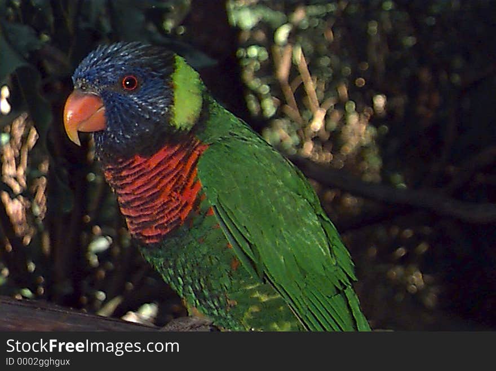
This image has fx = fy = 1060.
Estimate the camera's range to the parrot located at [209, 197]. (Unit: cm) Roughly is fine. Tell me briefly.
In this image, the depth of the parrot located at [209, 197] is roughly 44 cm.
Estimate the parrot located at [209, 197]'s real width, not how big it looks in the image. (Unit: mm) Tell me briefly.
The real width of the parrot located at [209, 197] is roughly 71 mm.
